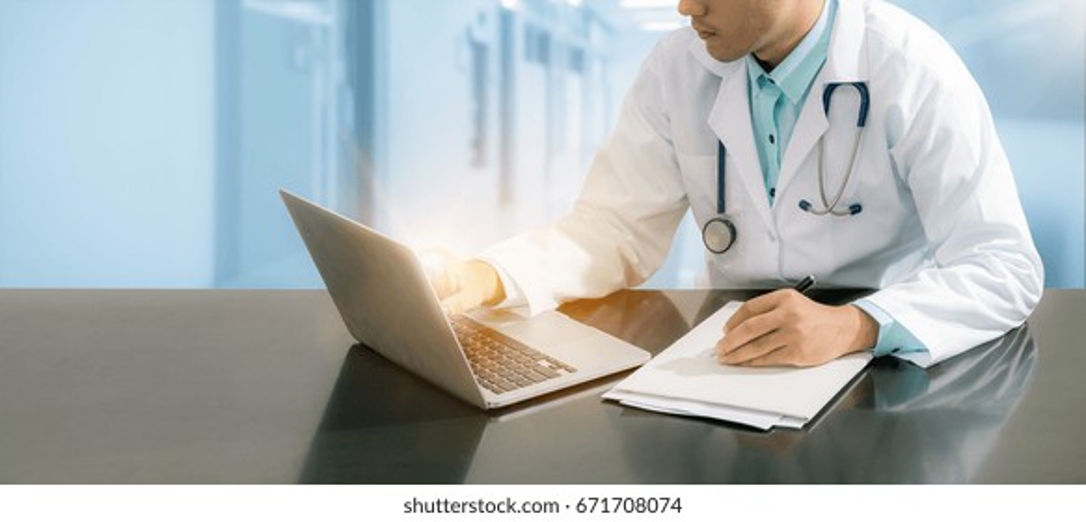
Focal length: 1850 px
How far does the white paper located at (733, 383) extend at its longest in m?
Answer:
0.26 m
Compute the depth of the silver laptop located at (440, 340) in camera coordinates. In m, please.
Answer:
1.94 m
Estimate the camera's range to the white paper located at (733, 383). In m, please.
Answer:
2.00 m
